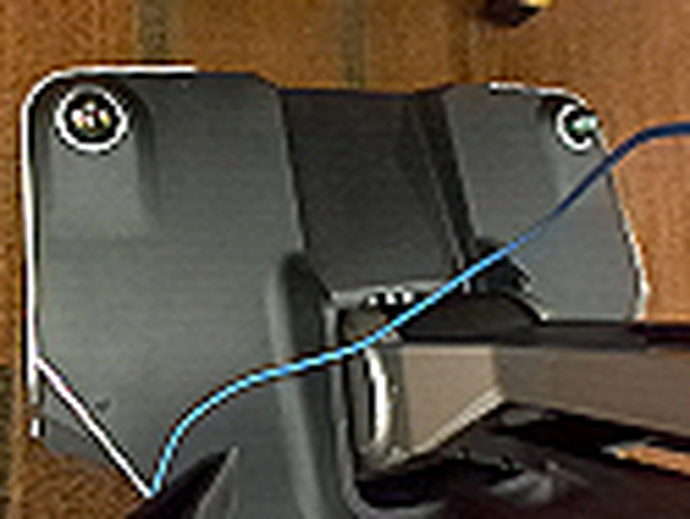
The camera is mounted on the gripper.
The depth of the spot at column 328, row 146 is 529 mm.
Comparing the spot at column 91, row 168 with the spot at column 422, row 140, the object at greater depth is the spot at column 422, row 140.
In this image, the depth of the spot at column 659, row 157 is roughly 1147 mm.
